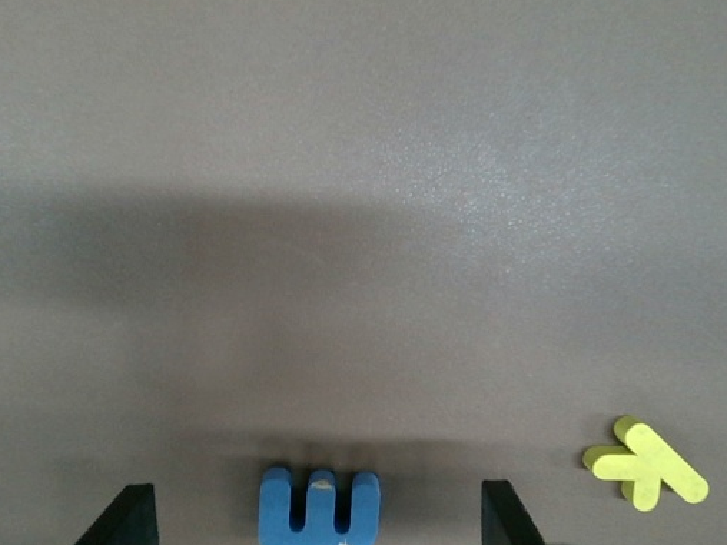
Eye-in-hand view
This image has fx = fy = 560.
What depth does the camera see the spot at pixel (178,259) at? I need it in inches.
6.4 in, roughly.
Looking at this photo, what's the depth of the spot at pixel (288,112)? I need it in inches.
Its depth is about 6.2 in.
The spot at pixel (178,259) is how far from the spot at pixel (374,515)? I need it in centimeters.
They're about 9.6 cm apart.
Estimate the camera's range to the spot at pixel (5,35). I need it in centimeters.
It's about 15.4 cm away.
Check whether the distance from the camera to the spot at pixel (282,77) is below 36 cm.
Yes
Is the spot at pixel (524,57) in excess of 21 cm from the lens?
No
